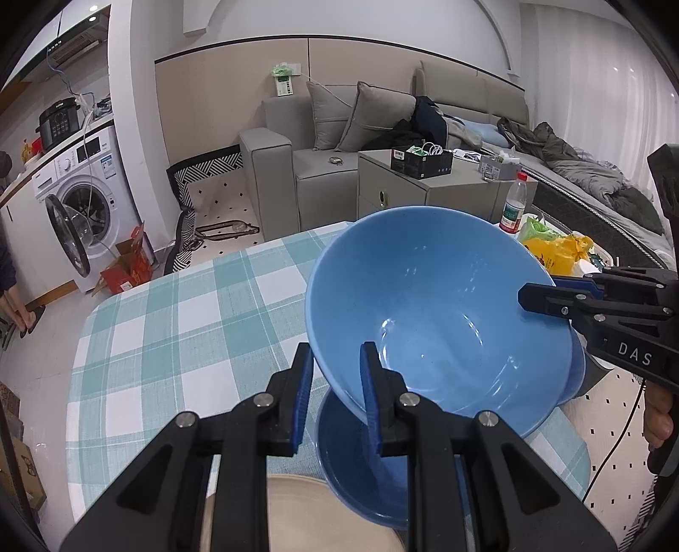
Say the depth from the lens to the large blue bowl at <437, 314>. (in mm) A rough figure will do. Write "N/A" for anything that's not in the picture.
approx. 198 millimetres
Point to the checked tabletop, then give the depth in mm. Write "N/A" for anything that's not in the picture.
<178, 323>, 363 millimetres
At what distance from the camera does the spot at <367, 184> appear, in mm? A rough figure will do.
approx. 962 millimetres
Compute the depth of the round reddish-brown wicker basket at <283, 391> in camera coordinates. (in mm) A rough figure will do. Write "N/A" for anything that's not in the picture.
N/A
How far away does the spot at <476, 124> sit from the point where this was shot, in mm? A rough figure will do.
approx. 1637 millimetres
